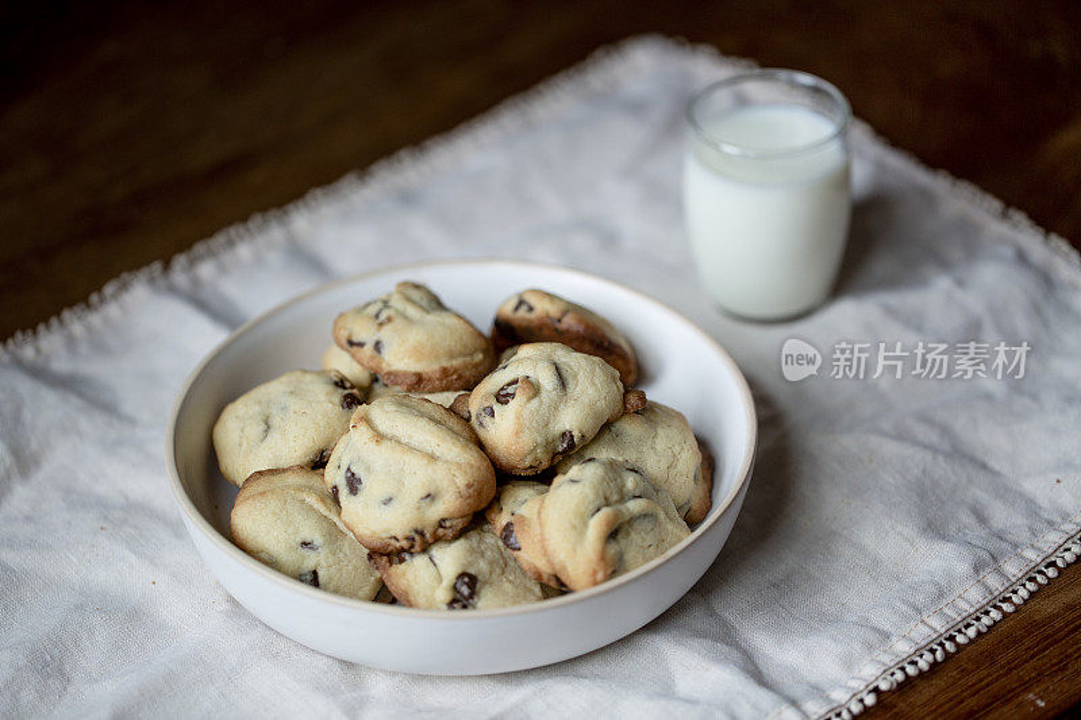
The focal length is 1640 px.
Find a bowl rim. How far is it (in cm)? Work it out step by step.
Location: (445, 615)
Opposite edges: (169, 469), (757, 441)
Apparent size = √((757 − 169)² + (469 − 441)²) = 589 px
Real size ≈ 18.9 cm
Distance = focal length × real size / apparent size = 1640 × 18.9 / 589 = 52.6 cm
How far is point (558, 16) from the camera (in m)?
0.926
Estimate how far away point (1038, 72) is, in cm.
84.3
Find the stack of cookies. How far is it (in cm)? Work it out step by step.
Location: (461, 457)
Opposite edges: (218, 461), (704, 453)
Apparent size = √((704 − 218)² + (461 − 453)²) = 486 px
Real size ≈ 16.0 cm
Distance = focal length × real size / apparent size = 1640 × 16.0 / 486 = 54.0 cm
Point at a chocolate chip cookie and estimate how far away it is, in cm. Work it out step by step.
Location: (408, 474)
Opposite edges: (326, 469), (495, 480)
Apparent size = √((495 − 326)² + (480 − 469)²) = 169 px
Real size ≈ 5.4 cm
Distance = focal length × real size / apparent size = 1640 × 5.4 / 169 = 52.4 cm
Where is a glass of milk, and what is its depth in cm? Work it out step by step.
Location: (768, 189)
Opposite edges: (768, 70), (768, 319)
Apparent size = 319 − 70 = 249 px
Real size ≈ 10.5 cm
Distance = focal length × real size / apparent size = 1640 × 10.5 / 249 = 69.2 cm
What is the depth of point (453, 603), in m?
0.513
